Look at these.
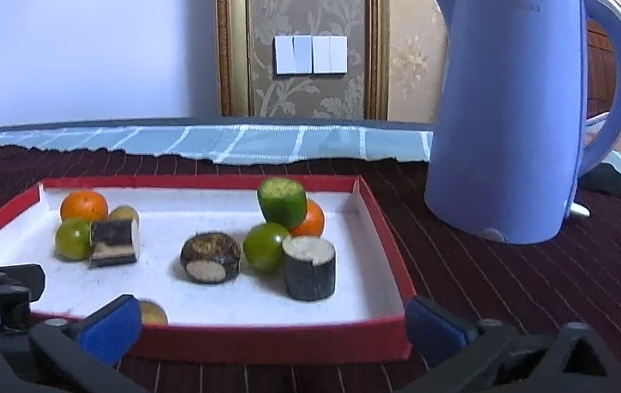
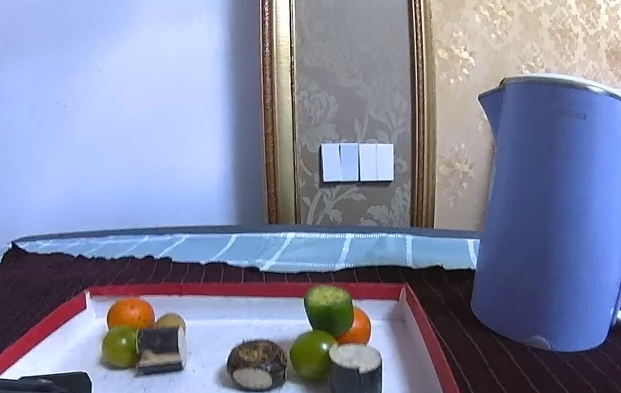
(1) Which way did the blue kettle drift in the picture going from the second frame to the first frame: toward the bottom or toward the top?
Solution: toward the top
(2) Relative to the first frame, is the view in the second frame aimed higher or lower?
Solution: higher
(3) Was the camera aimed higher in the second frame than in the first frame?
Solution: yes
